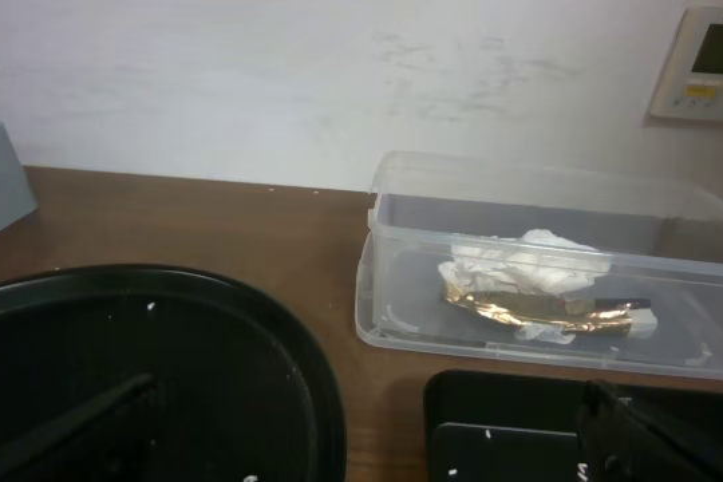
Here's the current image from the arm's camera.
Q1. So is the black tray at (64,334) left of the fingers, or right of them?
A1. left

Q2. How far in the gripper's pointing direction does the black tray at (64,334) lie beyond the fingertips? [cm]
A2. 20.9

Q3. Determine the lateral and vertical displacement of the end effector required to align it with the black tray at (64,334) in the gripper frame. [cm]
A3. 24.5 left; 14.1 down

